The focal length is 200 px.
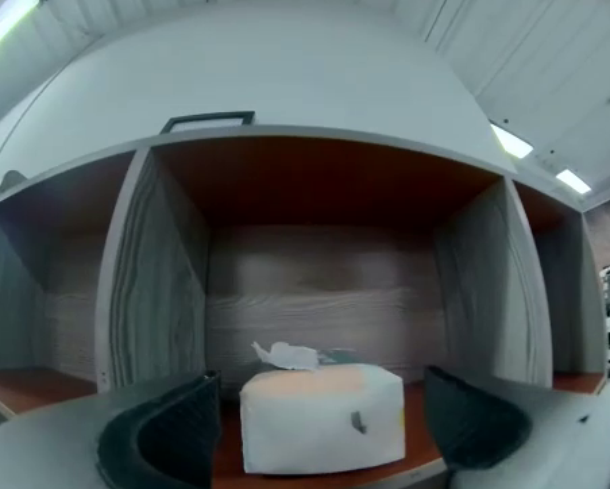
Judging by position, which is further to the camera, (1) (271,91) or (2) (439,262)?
(1) (271,91)

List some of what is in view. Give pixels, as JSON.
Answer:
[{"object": "loose tissue", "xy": [290, 355]}]

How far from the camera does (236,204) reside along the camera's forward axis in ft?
0.665

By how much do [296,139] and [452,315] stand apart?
25.7 centimetres

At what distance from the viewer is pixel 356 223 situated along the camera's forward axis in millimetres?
248

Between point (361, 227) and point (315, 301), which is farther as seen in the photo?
point (361, 227)

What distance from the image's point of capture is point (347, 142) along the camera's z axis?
13.4cm

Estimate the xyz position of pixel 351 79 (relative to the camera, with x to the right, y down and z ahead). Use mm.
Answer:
(97, -382, 396)

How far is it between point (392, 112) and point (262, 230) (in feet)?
1.162

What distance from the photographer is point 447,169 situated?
0.148m

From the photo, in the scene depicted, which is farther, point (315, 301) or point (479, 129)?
point (479, 129)

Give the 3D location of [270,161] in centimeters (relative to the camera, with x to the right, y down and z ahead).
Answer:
(-2.6, -6.3, 15.0)

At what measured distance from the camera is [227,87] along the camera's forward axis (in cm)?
36.1

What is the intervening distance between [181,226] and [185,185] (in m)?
0.036

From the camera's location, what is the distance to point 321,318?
0.699 feet

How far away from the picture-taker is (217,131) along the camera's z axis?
12.8 cm

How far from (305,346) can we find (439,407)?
16.6 cm

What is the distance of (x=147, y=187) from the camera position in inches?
4.83
